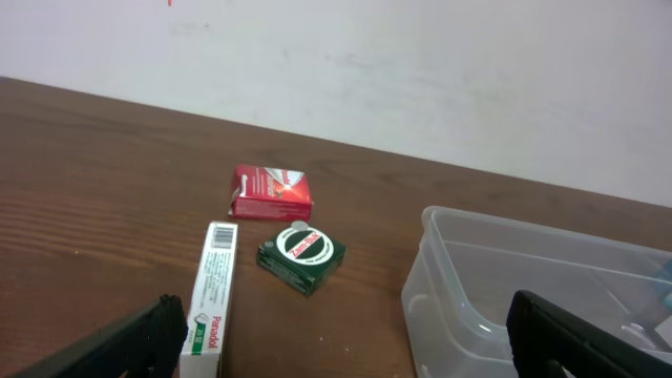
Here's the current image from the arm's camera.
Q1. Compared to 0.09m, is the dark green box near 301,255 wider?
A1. no

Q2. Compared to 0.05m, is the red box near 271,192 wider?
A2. yes

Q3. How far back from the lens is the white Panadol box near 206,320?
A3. I'd say 0.213m.

